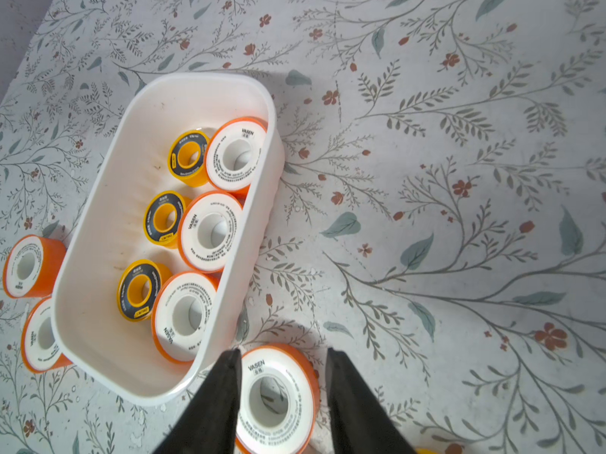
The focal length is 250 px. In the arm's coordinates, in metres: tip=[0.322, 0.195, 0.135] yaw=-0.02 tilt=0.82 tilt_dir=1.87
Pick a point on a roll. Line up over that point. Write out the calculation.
Roll: pixel (36, 256)
Spot straight below the gripper: (331, 335)
Offset right in the image ≈ -0.345 m
Offset up in the image ≈ 0.070 m
Image right, in the arm's axes = (cos(yaw), sin(yaw)) = (cos(-0.02), sin(-0.02)) = (1.000, -0.020)
Image up, in the arm's axes = (-sin(yaw), cos(yaw)) = (0.020, 1.000)
Move = offset right × image right + offset up × image up = -0.345 × (1.000, -0.020) + 0.070 × (0.020, 1.000) = (-0.344, 0.077) m
New position = tip + move = (0.322, 0.195) + (-0.344, 0.077) = (-0.022, 0.272) m
Length of the move = √((-0.344)² + 0.077²) = 0.353 m
Already lined up (within 0.02 m)? 0.353 ≥ 0.02, so no
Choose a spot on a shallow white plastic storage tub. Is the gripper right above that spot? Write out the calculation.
Shallow white plastic storage tub: pixel (185, 101)
Spot straight below the gripper: (331, 335)
Offset right in the image ≈ -0.136 m
Offset up in the image ≈ 0.211 m
Image right, in the arm's axes = (cos(yaw), sin(yaw)) = (cos(-0.02), sin(-0.02)) = (1.000, -0.020)
Image up, in the arm's axes = (-sin(yaw), cos(yaw)) = (0.020, 1.000)
Move = offset right × image right + offset up × image up = -0.136 × (1.000, -0.020) + 0.211 × (0.020, 1.000) = (-0.132, 0.214) m
New position = tip + move = (0.322, 0.195) + (-0.132, 0.214) = (0.190, 0.409) m
Length of the move = √((-0.132)² + 0.214²) = 0.251 m
Lined up (within 0.02 m)? 0.251 ≥ 0.02, so no
